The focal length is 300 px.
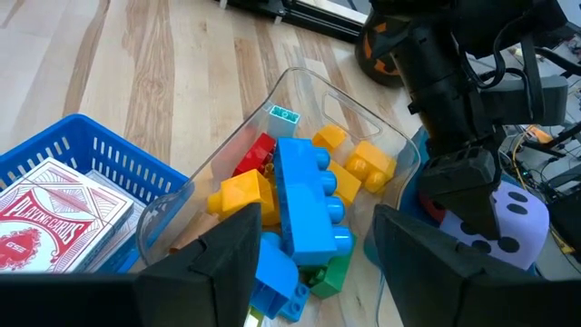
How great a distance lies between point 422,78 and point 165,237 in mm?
276

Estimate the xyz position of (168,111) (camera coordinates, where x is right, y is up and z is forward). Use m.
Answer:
(-0.145, 0.065, 0.348)

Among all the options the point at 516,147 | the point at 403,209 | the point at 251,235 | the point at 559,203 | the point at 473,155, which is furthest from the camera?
the point at 516,147

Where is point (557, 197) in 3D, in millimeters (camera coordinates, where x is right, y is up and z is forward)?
(2334, -277, 2541)

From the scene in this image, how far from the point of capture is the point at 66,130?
22.8 centimetres

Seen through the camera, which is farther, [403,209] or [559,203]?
[559,203]

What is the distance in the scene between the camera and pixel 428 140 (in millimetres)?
302

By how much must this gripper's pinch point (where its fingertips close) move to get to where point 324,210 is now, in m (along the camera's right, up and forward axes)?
(0.020, -0.022, 0.159)

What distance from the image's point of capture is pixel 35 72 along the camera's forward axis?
0.306 m

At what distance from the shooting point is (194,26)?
0.467 meters

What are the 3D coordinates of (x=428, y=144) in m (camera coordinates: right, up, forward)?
(0.143, 0.022, 0.302)

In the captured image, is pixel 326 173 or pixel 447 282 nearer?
pixel 447 282

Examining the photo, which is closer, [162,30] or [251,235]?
[251,235]

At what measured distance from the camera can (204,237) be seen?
0.247 ft

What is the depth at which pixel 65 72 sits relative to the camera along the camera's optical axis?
32.1 cm

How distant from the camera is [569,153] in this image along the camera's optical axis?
2.886 meters

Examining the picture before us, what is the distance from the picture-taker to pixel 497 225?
0.270m

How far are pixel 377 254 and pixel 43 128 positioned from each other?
1.195 ft

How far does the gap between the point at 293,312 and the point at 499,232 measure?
206 mm

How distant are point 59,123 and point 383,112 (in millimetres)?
485

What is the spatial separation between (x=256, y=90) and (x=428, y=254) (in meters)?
0.400

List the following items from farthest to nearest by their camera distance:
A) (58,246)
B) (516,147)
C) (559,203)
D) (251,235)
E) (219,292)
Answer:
(516,147), (559,203), (58,246), (251,235), (219,292)

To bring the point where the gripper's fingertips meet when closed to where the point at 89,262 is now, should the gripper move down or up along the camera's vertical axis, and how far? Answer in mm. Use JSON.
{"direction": "down", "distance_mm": 45}

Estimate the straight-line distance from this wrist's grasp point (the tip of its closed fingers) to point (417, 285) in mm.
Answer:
42

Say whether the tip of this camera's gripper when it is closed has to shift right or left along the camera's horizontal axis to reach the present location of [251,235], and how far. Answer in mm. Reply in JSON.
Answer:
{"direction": "left", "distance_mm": 22}

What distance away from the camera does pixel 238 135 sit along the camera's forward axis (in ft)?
0.875

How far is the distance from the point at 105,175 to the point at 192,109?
13.8 centimetres
